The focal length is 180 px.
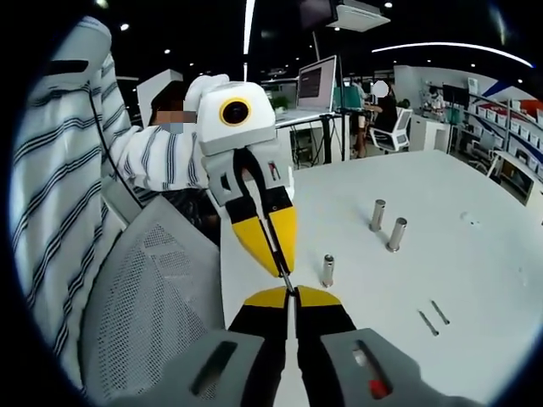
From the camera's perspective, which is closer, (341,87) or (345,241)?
(345,241)

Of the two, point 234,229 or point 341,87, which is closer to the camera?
point 234,229

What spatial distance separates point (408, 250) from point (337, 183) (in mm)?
287

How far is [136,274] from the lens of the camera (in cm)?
17.0

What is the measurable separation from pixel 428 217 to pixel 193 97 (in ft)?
1.598

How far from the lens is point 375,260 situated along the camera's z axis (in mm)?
266

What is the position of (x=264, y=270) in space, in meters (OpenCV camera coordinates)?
(-0.031, 0.105, 0.287)

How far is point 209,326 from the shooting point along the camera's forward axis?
8.58 inches

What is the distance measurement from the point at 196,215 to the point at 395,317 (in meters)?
0.803

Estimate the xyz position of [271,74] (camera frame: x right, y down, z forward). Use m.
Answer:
(-0.335, -3.697, 3.970)

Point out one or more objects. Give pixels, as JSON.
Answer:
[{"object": "cotter pin", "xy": [287, 279]}]

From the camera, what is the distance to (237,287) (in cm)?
26.1

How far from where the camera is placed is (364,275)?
246 millimetres

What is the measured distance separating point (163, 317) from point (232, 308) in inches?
4.22

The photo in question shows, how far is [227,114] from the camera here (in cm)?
13.2

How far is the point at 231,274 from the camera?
0.285 meters

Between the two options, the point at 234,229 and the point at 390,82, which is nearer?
the point at 234,229

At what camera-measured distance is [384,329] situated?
16.7cm
